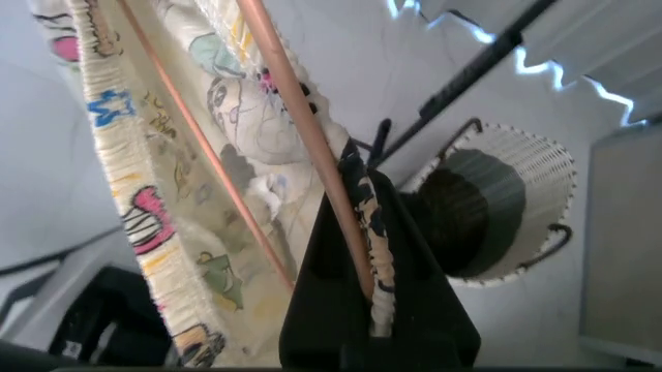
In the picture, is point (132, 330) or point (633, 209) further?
point (633, 209)

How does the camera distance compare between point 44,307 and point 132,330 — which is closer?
point 132,330

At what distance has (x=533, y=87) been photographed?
1383mm

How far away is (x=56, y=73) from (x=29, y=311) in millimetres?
737

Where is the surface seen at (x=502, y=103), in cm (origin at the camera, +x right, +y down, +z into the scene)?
(70.7, -33.6, 134.4)

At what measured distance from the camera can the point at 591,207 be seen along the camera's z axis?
4.335 ft

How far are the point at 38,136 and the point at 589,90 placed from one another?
2083 mm

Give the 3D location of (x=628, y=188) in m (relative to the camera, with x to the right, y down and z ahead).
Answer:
(1.121, 0.007, 1.221)

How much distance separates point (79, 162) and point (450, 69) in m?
1.36

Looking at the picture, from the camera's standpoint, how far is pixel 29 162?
3.295 feet

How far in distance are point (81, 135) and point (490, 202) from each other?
52.13 inches

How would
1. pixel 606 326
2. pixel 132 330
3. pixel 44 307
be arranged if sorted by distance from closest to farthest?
1. pixel 132 330
2. pixel 44 307
3. pixel 606 326

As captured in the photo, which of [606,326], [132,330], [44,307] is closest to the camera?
[132,330]

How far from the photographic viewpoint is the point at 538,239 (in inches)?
30.50

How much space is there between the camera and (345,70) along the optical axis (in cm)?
125.2

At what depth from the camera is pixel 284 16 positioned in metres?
1.25

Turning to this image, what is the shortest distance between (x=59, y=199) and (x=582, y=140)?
1.95m

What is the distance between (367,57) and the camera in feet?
4.19

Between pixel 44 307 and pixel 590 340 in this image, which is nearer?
pixel 44 307

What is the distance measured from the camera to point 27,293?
0.95m

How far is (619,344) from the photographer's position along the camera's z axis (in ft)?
3.52

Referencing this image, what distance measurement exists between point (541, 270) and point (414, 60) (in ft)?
3.06

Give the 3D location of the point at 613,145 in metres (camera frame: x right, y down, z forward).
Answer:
(1.167, -0.169, 1.336)
